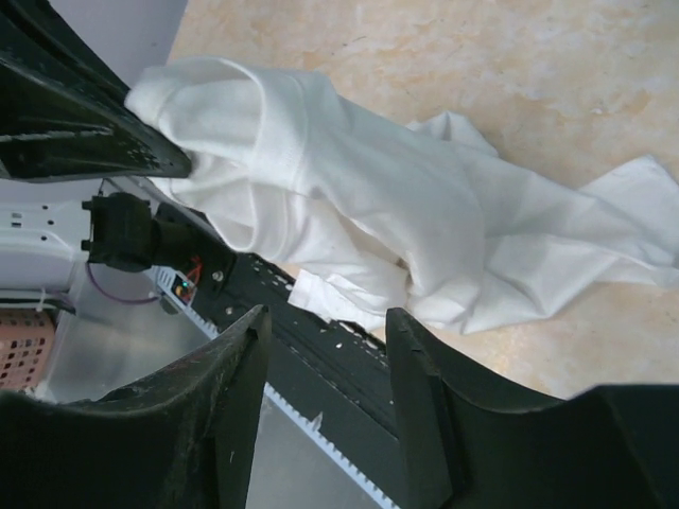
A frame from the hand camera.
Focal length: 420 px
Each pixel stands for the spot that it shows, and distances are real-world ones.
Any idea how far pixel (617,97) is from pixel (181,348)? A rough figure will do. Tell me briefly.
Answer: Somewhere around 0.58 m.
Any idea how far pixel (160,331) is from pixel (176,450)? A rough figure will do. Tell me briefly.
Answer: Somewhere around 0.62 m.
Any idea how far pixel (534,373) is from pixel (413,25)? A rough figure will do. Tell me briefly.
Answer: Somewhere around 0.36 m.
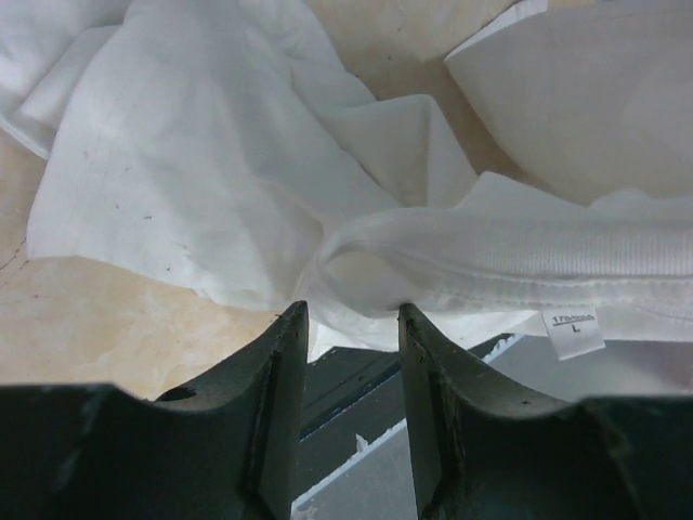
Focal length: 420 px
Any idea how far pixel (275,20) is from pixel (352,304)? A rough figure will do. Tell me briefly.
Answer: Somewhere around 0.16 m.
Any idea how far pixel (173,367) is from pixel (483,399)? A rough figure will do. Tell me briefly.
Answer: Somewhere around 0.23 m.
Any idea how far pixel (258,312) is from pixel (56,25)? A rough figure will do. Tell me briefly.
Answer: Somewhere around 0.18 m.
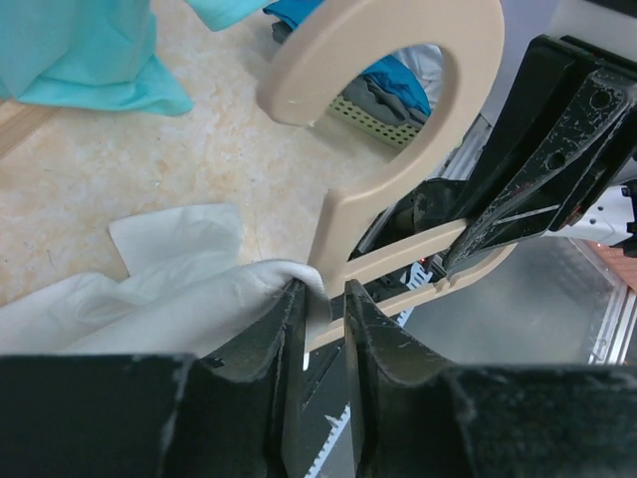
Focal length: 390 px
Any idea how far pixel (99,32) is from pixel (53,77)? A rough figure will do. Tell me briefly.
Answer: Somewhere around 0.08 m.
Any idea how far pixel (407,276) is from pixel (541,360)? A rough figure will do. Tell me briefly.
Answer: Somewhere around 0.32 m.
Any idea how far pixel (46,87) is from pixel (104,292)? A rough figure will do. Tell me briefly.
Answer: Somewhere around 0.23 m.
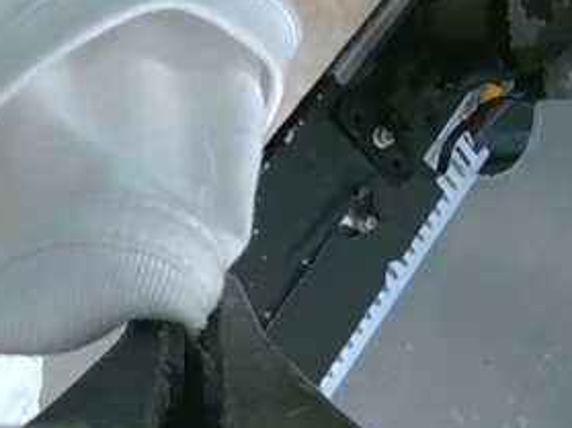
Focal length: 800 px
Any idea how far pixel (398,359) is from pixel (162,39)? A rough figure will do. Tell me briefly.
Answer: Somewhere around 0.41 m.
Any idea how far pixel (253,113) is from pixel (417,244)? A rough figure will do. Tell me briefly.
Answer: Somewhere around 0.39 m.
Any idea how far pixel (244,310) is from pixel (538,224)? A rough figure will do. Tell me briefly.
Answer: Somewhere around 0.51 m.
